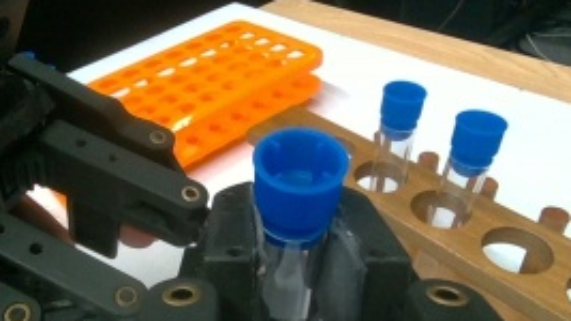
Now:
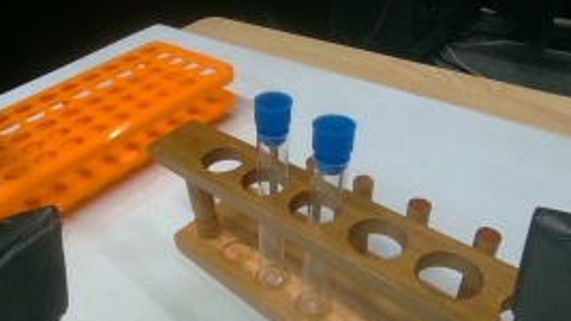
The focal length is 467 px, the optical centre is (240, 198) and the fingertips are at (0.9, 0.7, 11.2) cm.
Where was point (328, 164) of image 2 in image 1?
[470, 165]
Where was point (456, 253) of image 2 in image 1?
out of view
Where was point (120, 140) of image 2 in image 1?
[204, 121]
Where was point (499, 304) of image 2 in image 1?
out of view
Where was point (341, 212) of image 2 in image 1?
[471, 217]
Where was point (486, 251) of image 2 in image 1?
out of view
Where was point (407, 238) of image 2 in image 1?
[552, 253]
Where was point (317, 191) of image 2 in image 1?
[445, 192]
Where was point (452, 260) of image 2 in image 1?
out of view
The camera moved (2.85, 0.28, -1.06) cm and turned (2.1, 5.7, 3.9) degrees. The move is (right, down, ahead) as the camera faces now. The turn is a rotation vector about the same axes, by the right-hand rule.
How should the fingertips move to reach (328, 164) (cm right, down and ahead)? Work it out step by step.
Same point in image 1: (470, 165)
Lens distortion: small
Without the rotation = (470, 165) rotated by (-2.1, -5.7, -3.9) degrees = (412, 170)
Disparity in x = 412 - 328 = 84 px
Pixels from centre = 412 - 240 = 172 px
Depth = (focal length · move right - pixels from centre · move ahead) / disparity = (467 · 2.85 - 172 · (-1.06)) / 84 = (1330.95 - (-182.32)) / 84 = 1513.27 / 84 = 18.0 cm
Right of the camera = (x - centre x) · depth / focal length = (328 - 240) · 18.0 / 467 = 3.4 cm
Down from the camera = (y - centre y) · depth / focal length = (164 - 198) · 18.0 / 467 = -1.3 cm
Offset = (right, down, depth) - fingertips = (3.4, -1.3, 18.0) - (0.9, 0.7, 11.2) = (2.5, -2.0, 6.8) cm
Would the fingertips close on that exact spot? no
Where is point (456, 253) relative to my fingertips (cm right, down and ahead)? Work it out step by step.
Same point in image 1: out of view, so can't triangulate
Depth ≈ 17.0 cm
Right of the camera = (x - centre x) · depth / focal length = (456 - 240) · 17.0 / 467 = 7.9 cm
Down from the camera = (y - centre y) · depth / focal length = (253 - 198) · 17.0 / 467 = 2.0 cm
Offset = (right, down, depth) - fingertips = (7.9, 2.0, 17.0) - (0.9, 0.7, 11.2) = (7.0, 1.3, 5.8) cm
Would the fingertips close on that exact spot? no
